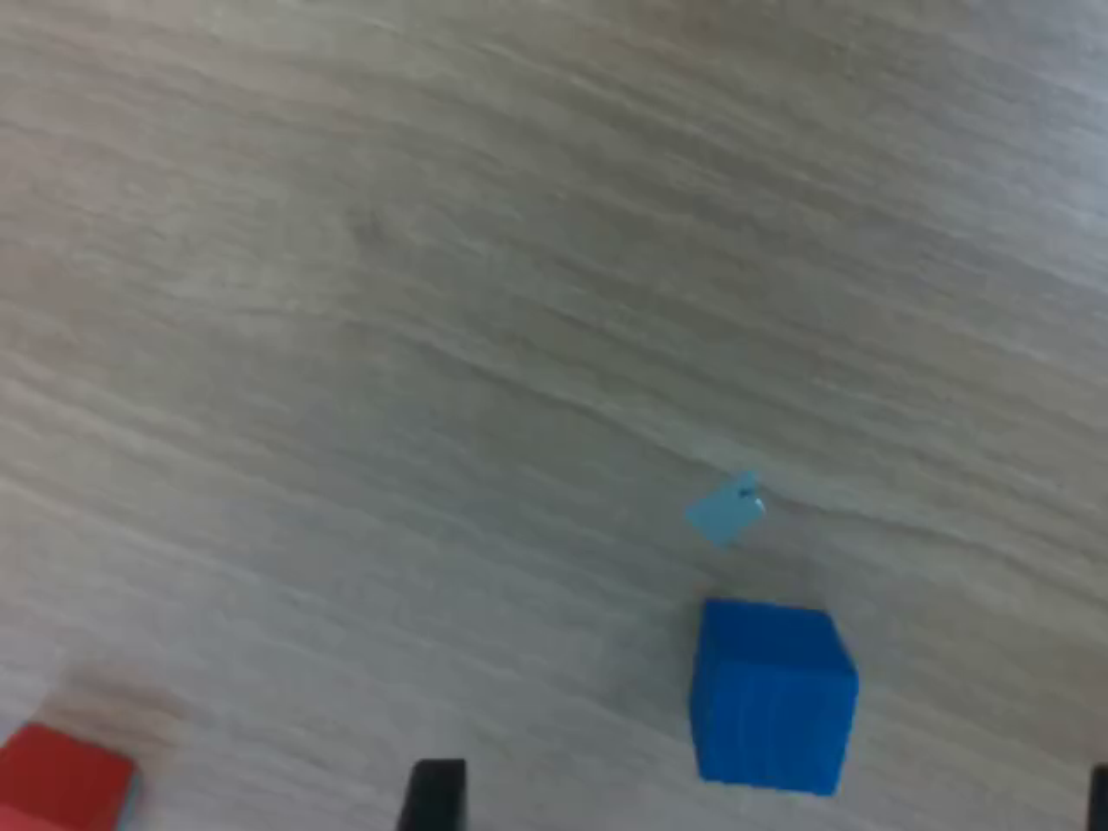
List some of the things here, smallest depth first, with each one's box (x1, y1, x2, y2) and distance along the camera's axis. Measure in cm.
- blue cube: [691, 599, 859, 795], 19.2 cm
- small light blue piece: [686, 471, 765, 547], 20.9 cm
- red cube: [0, 724, 137, 831], 21.9 cm

